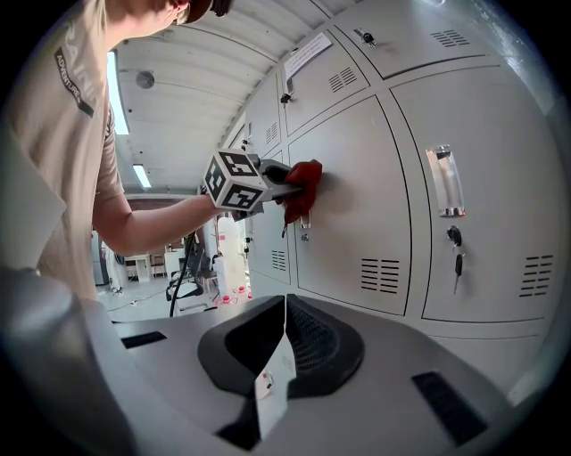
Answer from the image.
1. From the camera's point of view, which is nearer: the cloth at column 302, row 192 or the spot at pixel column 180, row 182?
The cloth at column 302, row 192, I think.
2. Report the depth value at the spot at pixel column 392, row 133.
It's 16.8 centimeters away.
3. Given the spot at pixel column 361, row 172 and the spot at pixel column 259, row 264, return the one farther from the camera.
The spot at pixel column 259, row 264 is further.
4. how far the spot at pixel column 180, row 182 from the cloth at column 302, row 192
Straight line: 448.4 centimeters.
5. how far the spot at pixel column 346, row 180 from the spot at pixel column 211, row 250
That's roughly 347.8 centimeters.
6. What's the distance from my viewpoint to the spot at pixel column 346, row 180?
About 24.5 centimeters from the camera.
